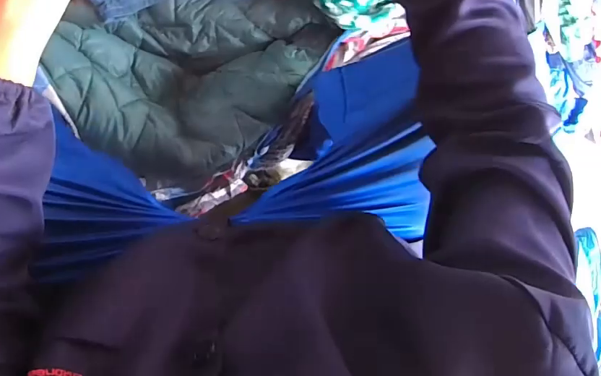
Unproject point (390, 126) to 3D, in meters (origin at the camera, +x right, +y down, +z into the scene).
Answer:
(0.107, -0.066, 0.511)

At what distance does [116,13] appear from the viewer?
0.59 m

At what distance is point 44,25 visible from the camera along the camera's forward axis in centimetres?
22.2

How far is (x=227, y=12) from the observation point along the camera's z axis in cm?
68.9

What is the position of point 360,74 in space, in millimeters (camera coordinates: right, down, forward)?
(84, -146, 582)

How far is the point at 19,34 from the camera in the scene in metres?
0.21

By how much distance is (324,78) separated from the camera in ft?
2.04

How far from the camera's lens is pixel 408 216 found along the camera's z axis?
501mm

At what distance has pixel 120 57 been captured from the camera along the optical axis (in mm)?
628

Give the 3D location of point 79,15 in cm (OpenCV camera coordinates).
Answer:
(-34.1, -26.6, 59.2)

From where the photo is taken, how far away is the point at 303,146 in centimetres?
75.4

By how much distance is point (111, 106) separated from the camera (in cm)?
54.7
